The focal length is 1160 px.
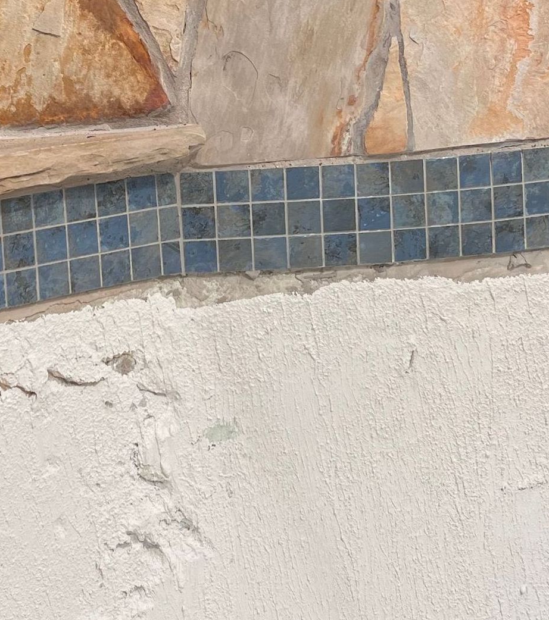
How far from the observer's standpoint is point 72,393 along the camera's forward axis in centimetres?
208

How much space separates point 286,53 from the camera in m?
2.11

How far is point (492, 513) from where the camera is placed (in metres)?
2.33

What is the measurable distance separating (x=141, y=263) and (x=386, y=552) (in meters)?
0.73

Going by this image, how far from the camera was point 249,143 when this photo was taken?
2.14 m

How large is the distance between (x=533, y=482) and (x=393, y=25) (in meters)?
0.93

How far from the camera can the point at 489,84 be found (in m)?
2.18

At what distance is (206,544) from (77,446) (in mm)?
326

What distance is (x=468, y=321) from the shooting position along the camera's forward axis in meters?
2.27

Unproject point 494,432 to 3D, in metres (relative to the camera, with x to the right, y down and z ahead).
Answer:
(0.42, 0.24, 2.31)

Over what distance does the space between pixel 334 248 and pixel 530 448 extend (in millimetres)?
560

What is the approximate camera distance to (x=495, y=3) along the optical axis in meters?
2.14

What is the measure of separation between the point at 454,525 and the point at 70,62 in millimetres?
1150

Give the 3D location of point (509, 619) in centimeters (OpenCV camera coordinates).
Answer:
(46, 60, 237)

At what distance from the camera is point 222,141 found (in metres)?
2.14

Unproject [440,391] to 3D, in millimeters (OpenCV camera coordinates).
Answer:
(316, 155, 2272)

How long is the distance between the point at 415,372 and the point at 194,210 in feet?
1.72

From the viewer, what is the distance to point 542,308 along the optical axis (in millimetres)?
2305
